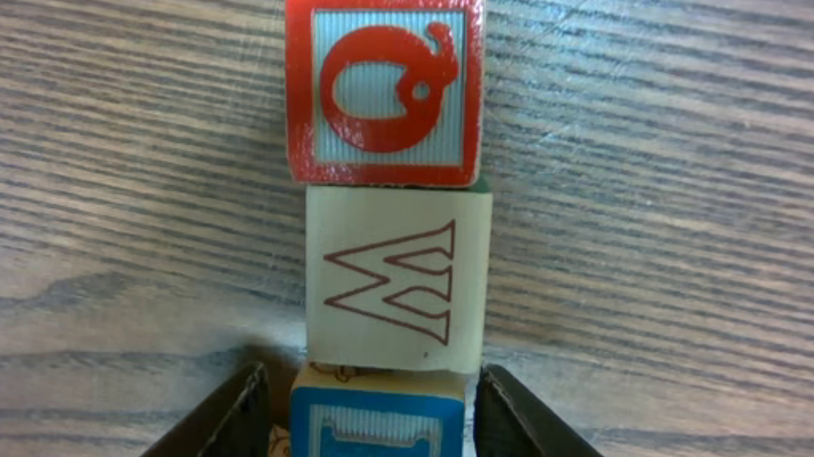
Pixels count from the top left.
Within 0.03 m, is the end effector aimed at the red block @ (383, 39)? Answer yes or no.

No

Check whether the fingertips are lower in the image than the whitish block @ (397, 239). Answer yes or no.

Yes.

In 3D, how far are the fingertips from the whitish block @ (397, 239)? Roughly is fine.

0.03 m from the fingertips.

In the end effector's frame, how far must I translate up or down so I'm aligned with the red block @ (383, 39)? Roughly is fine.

Shift 0.06 m up.

